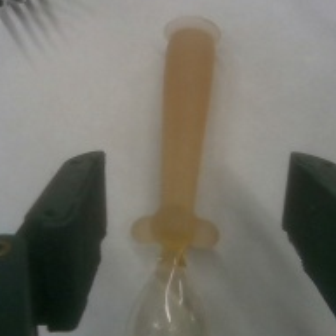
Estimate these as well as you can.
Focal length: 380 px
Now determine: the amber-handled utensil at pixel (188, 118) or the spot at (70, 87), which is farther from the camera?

The spot at (70, 87)

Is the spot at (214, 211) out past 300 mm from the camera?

No

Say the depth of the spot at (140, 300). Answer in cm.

12.8 cm

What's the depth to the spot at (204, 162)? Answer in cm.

13.8 cm

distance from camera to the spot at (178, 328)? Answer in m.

0.124 m

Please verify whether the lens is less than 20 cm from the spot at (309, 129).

Yes

